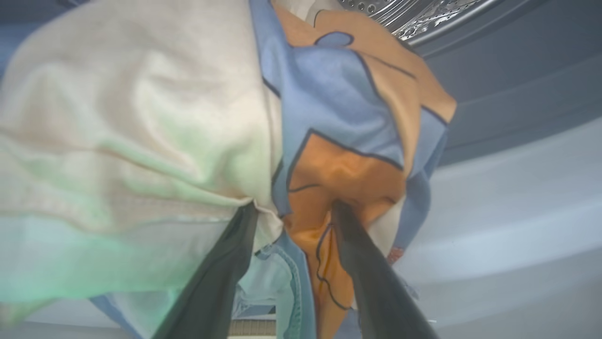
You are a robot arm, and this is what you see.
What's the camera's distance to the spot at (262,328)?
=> 18.8 cm or so.
